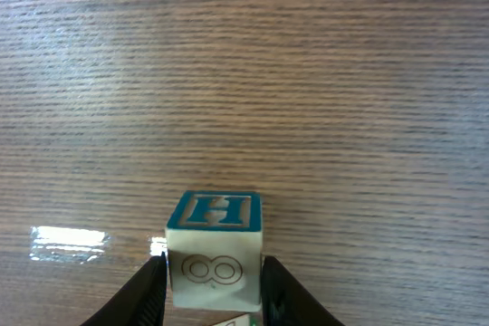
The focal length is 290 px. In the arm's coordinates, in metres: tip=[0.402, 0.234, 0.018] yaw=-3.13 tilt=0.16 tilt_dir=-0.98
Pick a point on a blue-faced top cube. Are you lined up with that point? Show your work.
Blue-faced top cube: pixel (211, 211)
Going straight down, the gripper lands at: (212, 270)
Error right in the image ≈ -0.002 m
Error up in the image ≈ 0.015 m
Image right, in the arm's axes = (cos(yaw), sin(yaw)) = (cos(-3.13), sin(-3.13)) = (-1.000, -0.012)
Image up, in the arm's axes = (-sin(yaw), cos(yaw)) = (0.012, -1.000)
Move = error right × image right + error up × image up = -0.002 × (-1.000, -0.012) + 0.015 × (0.012, -1.000) = (0.002, -0.015) m
Goal = tip + move = (0.402, 0.234) + (0.002, -0.015) = (0.404, 0.219) m
Length of the move = √(0.002² + (-0.015)²) = 0.015 m
Lined up (within 0.02 m)? 0.015 < 0.02, so yes
